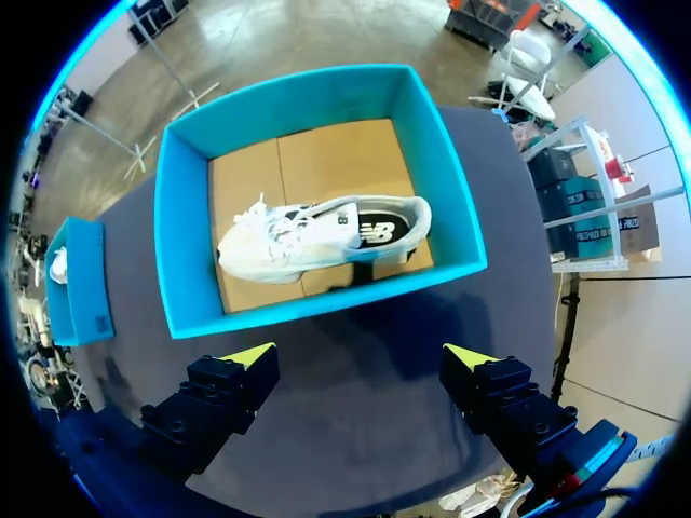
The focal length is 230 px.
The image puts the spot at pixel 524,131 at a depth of 101 centimetres.
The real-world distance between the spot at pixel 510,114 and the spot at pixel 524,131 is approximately 25 centimetres.
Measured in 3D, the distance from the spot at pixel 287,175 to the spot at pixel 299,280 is 17 centimetres.
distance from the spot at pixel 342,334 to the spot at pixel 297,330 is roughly 7 centimetres
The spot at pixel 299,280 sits 34 centimetres from the camera.
